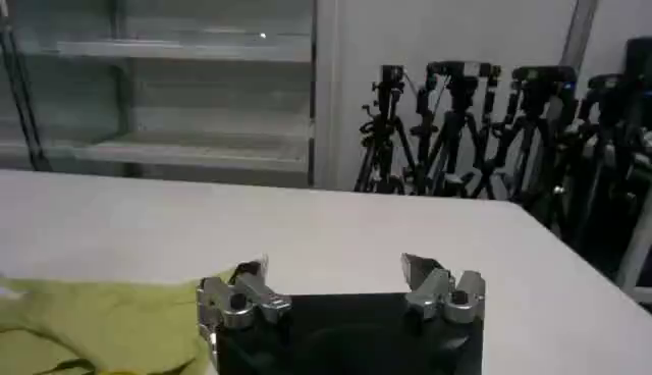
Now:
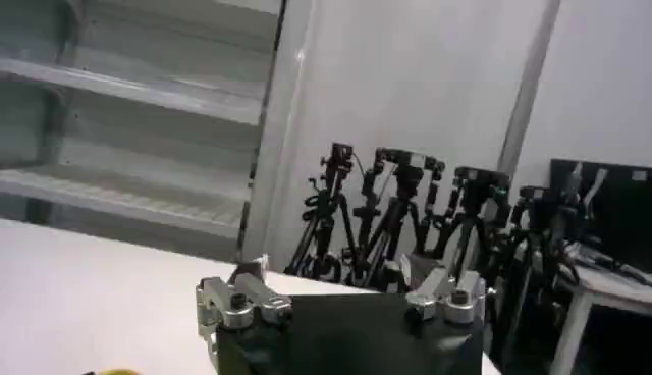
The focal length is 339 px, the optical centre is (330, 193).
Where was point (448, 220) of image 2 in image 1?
[508, 126]
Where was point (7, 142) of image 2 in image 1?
[98, 118]
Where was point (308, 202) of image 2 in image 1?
[363, 129]
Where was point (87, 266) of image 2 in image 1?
[207, 204]
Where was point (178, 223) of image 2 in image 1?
[253, 166]
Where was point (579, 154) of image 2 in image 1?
out of view
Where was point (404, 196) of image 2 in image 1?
[460, 108]
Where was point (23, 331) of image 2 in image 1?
[191, 249]
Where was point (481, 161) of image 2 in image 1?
[544, 53]
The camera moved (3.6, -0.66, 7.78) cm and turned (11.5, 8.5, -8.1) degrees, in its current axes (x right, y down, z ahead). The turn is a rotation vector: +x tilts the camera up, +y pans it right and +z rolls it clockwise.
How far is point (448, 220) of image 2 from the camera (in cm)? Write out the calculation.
Same point in image 1: (508, 126)
Lens distortion: small
Without the rotation = (508, 126) rotated by (-11.5, -8.5, 8.1) degrees = (449, 217)
Parallax in y = 217 - 220 = -3 px, too small to triangulate
Depth by eye ≈ 137.1 cm
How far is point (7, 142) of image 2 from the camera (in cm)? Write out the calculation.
Same point in image 1: (98, 118)
Lens distortion: small
Without the rotation = (98, 118) rotated by (-11.5, -8.5, 8.1) degrees = (36, 144)
Parallax in x = 36 - 7 = 29 px
Pixels from centre = 36 - 330 = -294 px
Depth = (focal length · move right - pixels from centre · move ahead) / parallax = (339 · 3.6 - (-294) · 7.78) / 29 = (1220.4 - (-2287.32)) / 29 = 3507.72 / 29 = 121.0 cm
